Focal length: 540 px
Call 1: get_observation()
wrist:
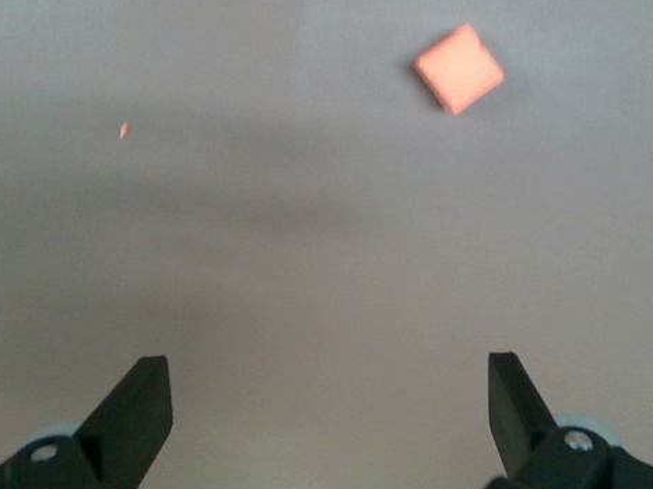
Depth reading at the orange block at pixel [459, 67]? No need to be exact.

54cm

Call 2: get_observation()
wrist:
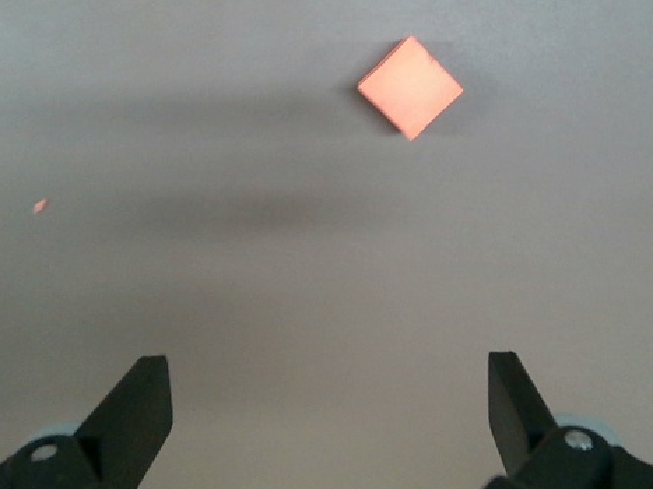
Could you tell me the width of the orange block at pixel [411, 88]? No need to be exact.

7cm

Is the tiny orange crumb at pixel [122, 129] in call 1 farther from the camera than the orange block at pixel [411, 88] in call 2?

Yes

